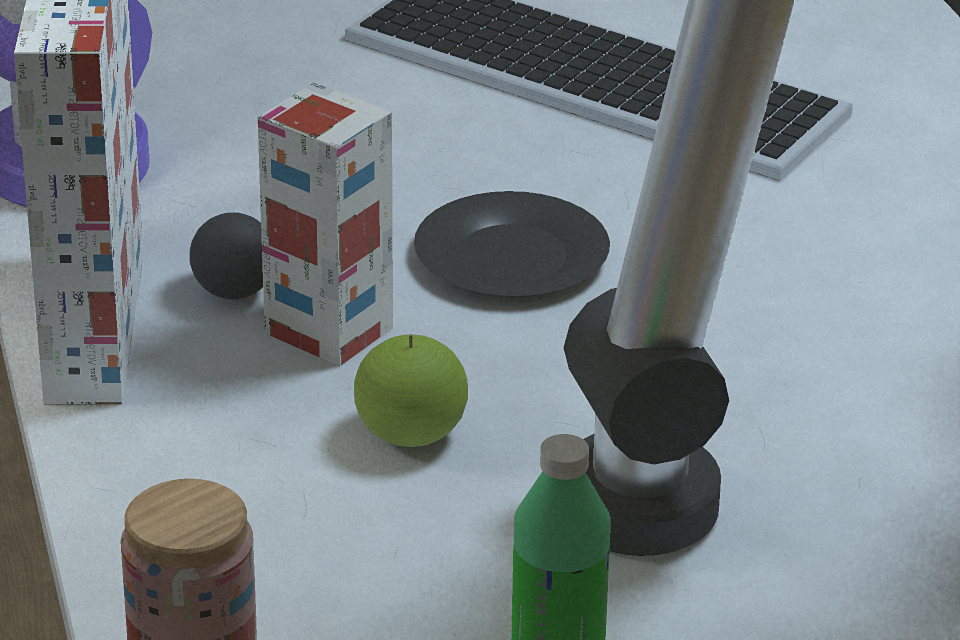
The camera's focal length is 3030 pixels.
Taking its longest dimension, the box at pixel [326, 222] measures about 21 cm.
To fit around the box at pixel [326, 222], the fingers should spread 10 cm.
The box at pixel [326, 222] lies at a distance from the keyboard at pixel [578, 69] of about 48 cm.
